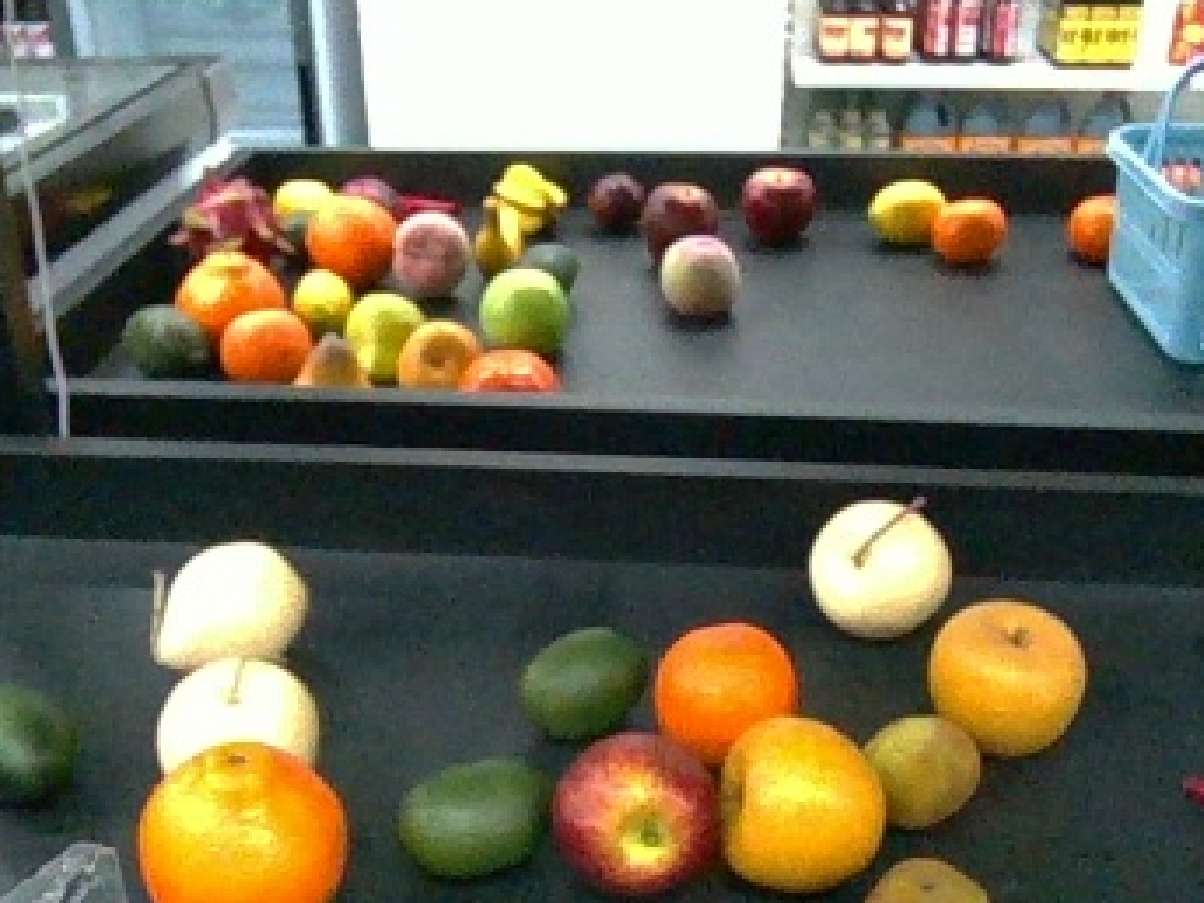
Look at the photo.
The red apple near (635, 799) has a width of 3 inches.
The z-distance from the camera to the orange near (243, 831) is 24 inches.
